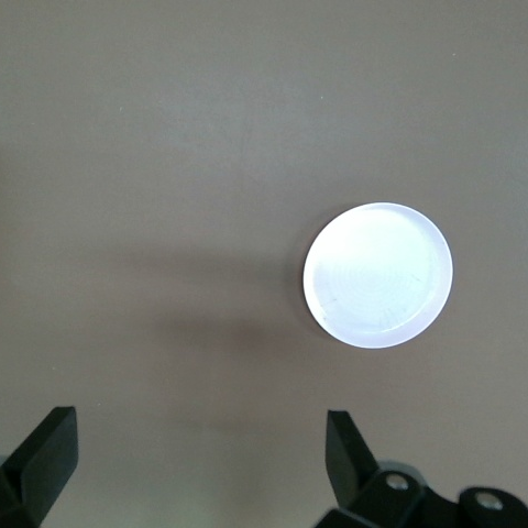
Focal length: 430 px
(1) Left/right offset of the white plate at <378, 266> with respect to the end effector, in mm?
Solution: 199 mm right
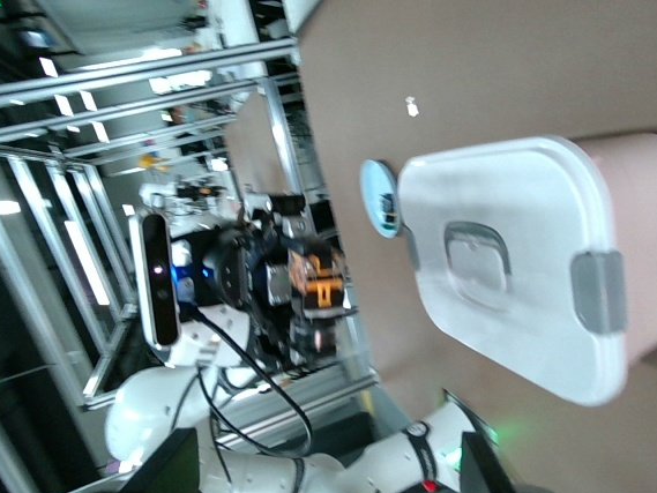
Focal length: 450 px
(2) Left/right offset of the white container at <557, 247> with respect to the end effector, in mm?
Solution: 164 mm right
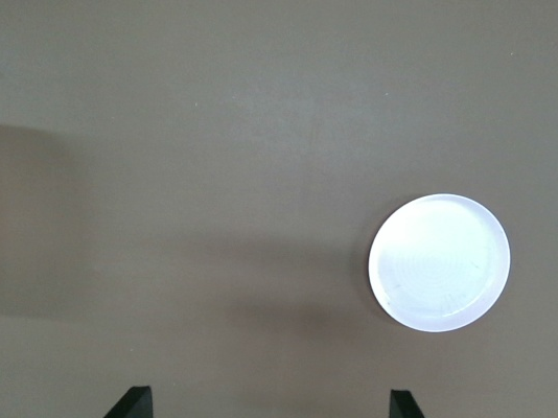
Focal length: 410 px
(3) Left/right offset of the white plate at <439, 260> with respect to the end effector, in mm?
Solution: 200 mm right
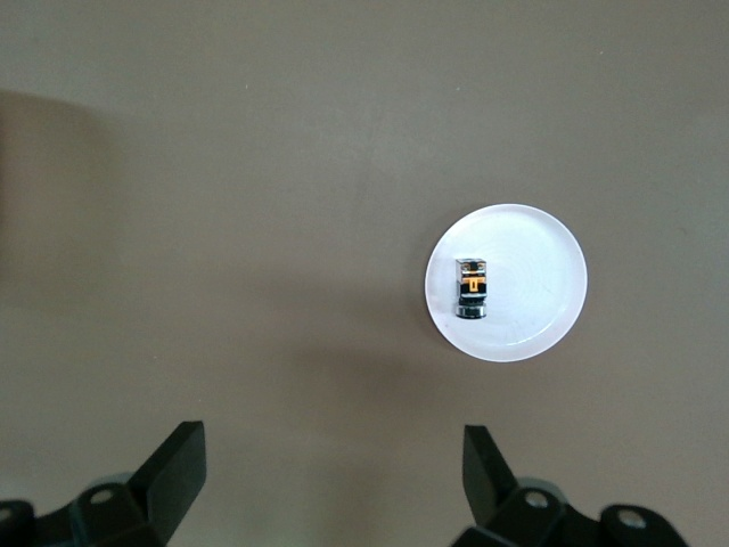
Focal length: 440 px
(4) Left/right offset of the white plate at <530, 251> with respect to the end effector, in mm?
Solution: 205 mm right
